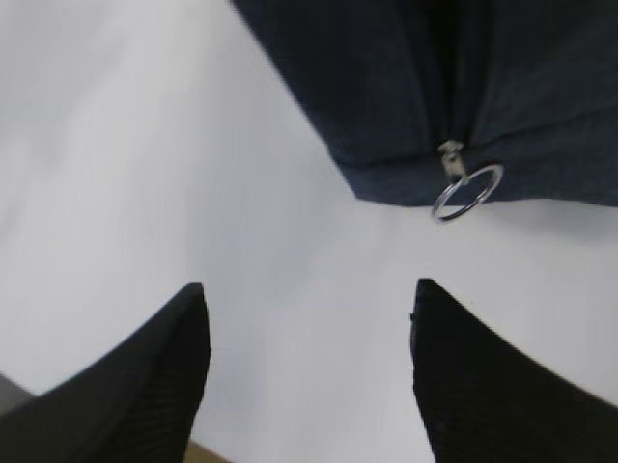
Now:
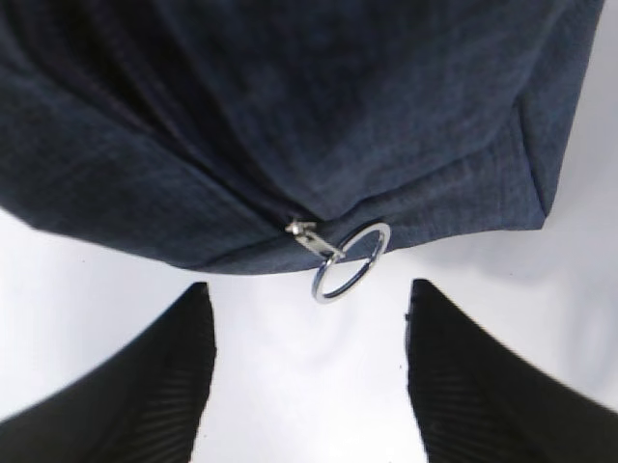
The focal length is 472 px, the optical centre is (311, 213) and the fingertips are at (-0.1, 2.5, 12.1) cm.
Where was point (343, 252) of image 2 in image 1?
[467, 180]
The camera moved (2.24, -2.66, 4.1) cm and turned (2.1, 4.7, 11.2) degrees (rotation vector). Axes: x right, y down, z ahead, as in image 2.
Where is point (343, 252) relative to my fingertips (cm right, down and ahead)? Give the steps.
Same point in image 1: (467, 180)
Lens distortion: small
Without the rotation = (467, 180) rotated by (-2.1, -4.7, -11.2) degrees = (418, 173)
Disparity in y = 173 − 252 = -79 px
Pixels from centre = 173 − 213 = -40 px
Depth = (focal length × move down − pixels from centre × move ahead) / disparity = (472 × (-2.66) − (-40) × 4.1) / (-79) = (-1255.52 − (-164)) / (-79) = -1091.52 / (-79) = 13.8 cm
Right of the camera = (x − centre x) × depth / focal length = (343 − 311) × 13.8 / 472 = 0.9 cm
Down from the camera = (y − centre y) × depth / focal length = (252 − 213) × 13.8 / 472 = 1.1 cm
From the fingertips = (right, down, depth) − fingertips = (0.9, 1.1, 13.8) − (-0.1, 2.5, 12.1) = (1.0, -1.4, 1.7) cm
Between the fingers? no
